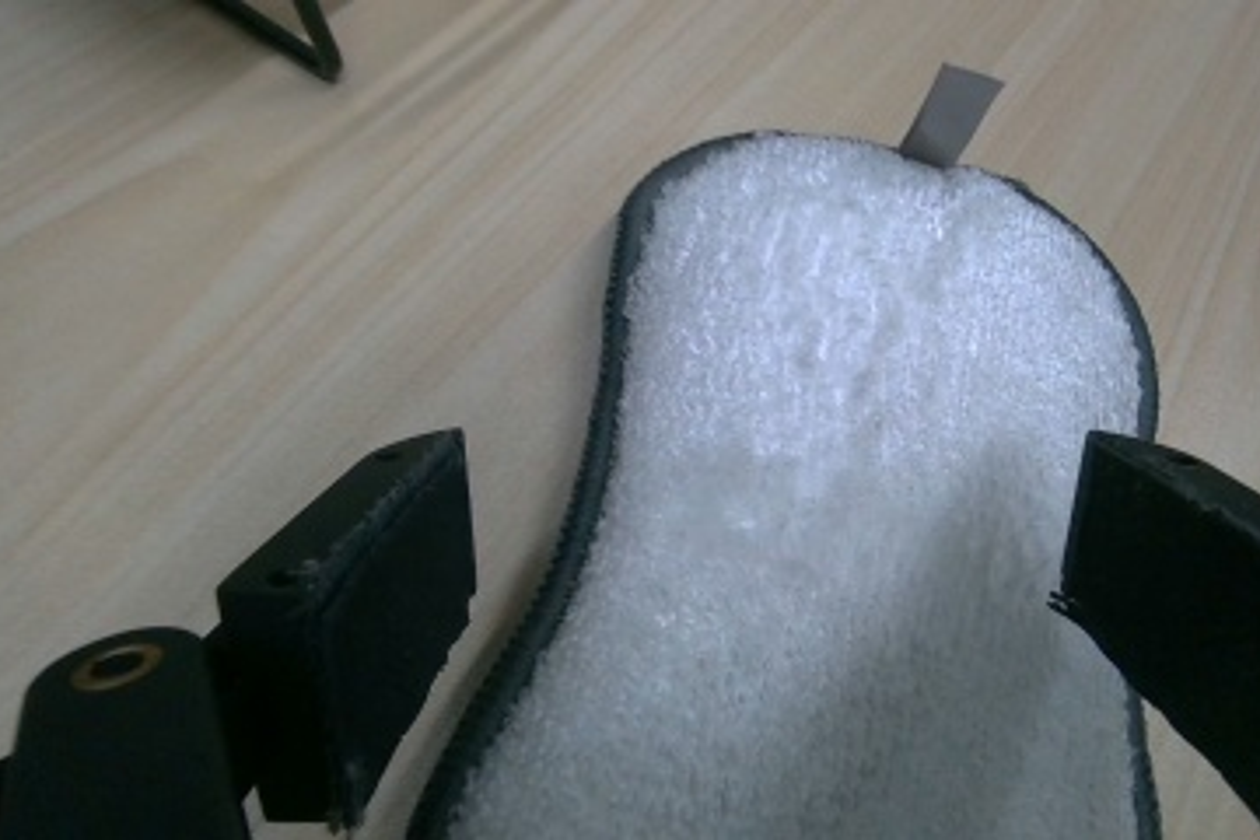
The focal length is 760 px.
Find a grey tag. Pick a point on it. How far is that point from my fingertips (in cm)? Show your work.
Where the fingertips would meet: pixel (768, 470), depth: about 11.4 cm
Grey tag: pixel (964, 92), depth: about 13.6 cm
Forward = object depth - fingertip depth = 13.6 - 11.4 = 2.2 cm
Right of the fingertips: about 3.7 cm
Down from the fingertips: about -6.6 cm
Distance = sqrt(forward^2 + right^2 + down^2) = sqrt(2.2^2 + 3.7^2 + (-6.6)^2) = 7.9 cm
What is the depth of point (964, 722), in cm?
11.0
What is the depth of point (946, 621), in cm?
11.5
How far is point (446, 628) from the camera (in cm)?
8.4
